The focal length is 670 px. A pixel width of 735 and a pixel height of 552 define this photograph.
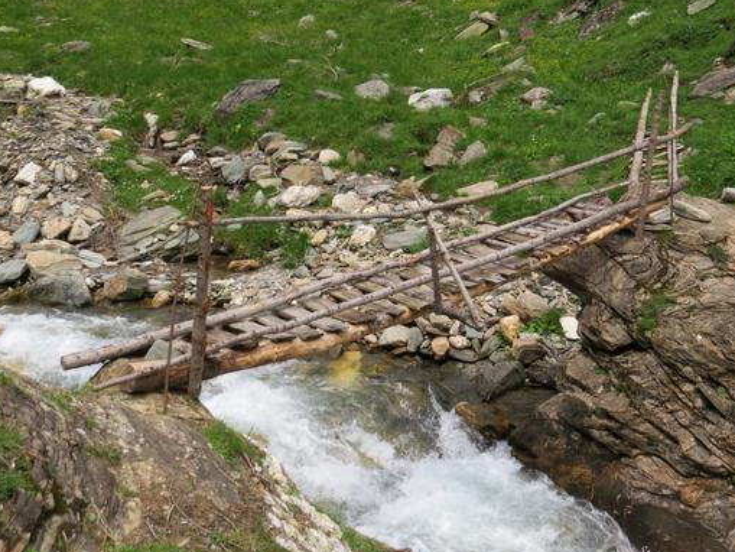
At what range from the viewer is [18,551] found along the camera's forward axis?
5022 millimetres

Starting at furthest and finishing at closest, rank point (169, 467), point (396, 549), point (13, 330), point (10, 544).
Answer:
point (13, 330), point (396, 549), point (169, 467), point (10, 544)

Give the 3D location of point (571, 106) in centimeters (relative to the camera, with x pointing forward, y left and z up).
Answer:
(2012, -612, 510)

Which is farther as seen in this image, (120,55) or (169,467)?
(120,55)

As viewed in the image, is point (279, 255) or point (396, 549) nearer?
point (396, 549)

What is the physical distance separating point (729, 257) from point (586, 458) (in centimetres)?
415

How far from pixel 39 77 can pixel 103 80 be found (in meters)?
2.58

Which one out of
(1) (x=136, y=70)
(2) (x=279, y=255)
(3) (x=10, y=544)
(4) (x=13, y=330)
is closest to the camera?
(3) (x=10, y=544)

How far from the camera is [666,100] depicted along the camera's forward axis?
60.5ft

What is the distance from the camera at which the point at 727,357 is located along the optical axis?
422 inches

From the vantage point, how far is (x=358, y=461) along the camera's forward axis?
11.5 m

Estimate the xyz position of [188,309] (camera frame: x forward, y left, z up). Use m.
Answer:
(16.29, 4.32, -0.81)

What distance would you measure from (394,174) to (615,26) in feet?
33.3

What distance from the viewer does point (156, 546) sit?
5681mm

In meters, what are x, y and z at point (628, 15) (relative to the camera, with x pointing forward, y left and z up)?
(23.04, -9.04, 9.02)

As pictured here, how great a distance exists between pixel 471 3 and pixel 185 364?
967 inches

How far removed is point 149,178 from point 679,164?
14.6 meters

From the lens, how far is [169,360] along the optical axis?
767cm

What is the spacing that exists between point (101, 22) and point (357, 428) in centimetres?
2504

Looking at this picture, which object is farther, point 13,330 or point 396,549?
point 13,330

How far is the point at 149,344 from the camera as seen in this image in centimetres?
845

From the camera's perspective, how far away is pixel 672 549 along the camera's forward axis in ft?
34.1

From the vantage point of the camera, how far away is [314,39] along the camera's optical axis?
27.2 m
